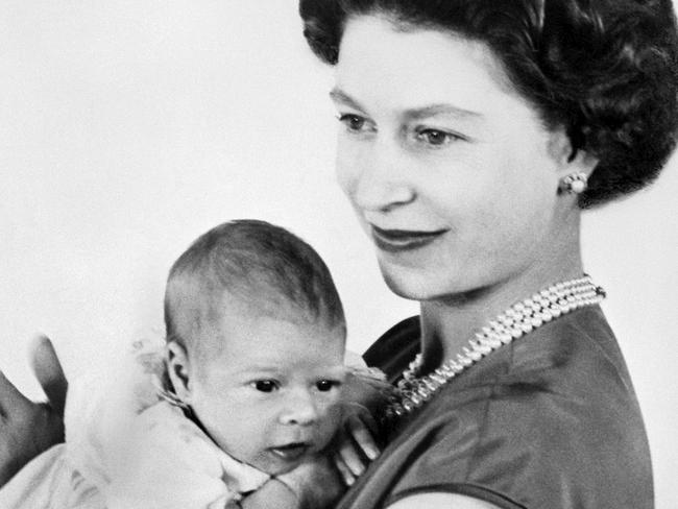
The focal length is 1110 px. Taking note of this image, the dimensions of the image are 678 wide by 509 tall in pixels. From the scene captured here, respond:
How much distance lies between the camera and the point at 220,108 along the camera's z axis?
110 centimetres

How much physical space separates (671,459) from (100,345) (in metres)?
0.64

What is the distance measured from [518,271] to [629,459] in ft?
0.59

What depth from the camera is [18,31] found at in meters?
1.10

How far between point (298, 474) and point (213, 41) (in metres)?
0.44

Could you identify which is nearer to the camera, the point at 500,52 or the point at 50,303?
the point at 500,52

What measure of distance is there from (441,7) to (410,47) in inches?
1.7

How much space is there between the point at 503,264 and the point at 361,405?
0.62ft

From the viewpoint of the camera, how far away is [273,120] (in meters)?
1.11

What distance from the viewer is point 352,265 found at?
42.1 inches

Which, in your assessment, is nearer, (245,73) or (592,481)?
(592,481)

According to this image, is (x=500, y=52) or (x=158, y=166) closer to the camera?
(x=500, y=52)

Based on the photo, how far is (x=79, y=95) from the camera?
1096 millimetres

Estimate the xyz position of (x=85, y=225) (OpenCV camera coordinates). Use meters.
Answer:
(-0.25, -0.03, 1.10)

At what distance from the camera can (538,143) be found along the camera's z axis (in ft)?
2.97

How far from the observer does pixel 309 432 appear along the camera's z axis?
3.14 ft

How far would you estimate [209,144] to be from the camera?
1.10 meters

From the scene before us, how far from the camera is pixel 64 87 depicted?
1.10 metres

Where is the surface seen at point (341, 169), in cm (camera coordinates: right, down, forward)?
(0, -8, 99)

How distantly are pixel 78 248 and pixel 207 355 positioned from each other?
234 mm

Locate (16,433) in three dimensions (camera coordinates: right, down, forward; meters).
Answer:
(-0.31, 0.17, 1.08)
